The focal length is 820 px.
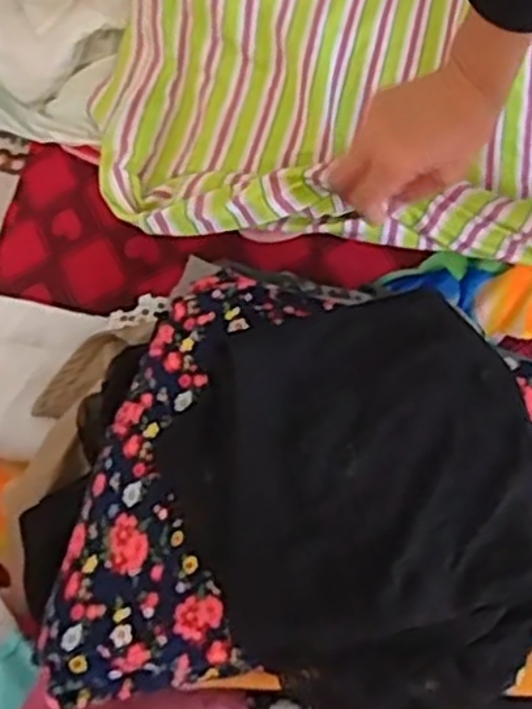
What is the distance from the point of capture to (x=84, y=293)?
0.675m

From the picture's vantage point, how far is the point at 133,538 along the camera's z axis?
0.462m

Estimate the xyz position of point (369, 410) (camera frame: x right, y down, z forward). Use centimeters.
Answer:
(5.4, 2.6, 43.3)

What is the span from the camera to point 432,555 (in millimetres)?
417

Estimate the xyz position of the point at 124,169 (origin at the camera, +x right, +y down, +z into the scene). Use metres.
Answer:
(-0.110, -0.149, 0.659)

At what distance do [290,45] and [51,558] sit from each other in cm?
41.0

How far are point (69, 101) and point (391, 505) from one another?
465 mm

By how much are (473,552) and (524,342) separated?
23.0 centimetres

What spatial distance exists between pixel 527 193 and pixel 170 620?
0.385 meters

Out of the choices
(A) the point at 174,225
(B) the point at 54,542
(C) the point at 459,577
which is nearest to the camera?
(C) the point at 459,577

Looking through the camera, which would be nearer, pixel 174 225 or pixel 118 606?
pixel 118 606

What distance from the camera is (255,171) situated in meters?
0.636

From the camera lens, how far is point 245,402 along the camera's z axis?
0.427 m

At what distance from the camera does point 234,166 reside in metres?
0.648

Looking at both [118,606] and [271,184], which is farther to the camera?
[271,184]

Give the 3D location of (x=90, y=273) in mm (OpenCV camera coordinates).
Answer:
(-134, -68, 675)

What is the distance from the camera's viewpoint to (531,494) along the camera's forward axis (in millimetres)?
435

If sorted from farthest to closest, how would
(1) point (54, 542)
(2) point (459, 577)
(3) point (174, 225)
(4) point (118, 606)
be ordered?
(3) point (174, 225) → (1) point (54, 542) → (4) point (118, 606) → (2) point (459, 577)

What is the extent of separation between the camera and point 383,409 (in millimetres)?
434

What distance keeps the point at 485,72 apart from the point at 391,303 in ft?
0.554

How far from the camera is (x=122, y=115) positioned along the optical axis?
0.661m

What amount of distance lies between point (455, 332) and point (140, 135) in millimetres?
338
